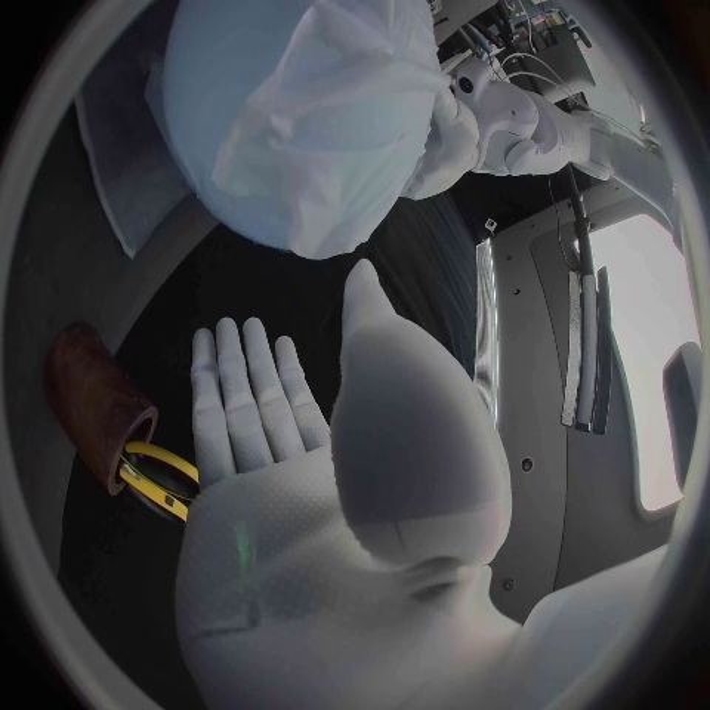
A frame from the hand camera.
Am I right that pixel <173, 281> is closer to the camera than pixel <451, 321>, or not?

Yep.

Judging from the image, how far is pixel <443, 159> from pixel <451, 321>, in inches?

59.4

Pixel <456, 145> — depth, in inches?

6.1

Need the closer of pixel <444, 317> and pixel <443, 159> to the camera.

pixel <443, 159>

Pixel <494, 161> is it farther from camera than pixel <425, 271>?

Nope.

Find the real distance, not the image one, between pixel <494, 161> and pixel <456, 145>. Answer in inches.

3.4

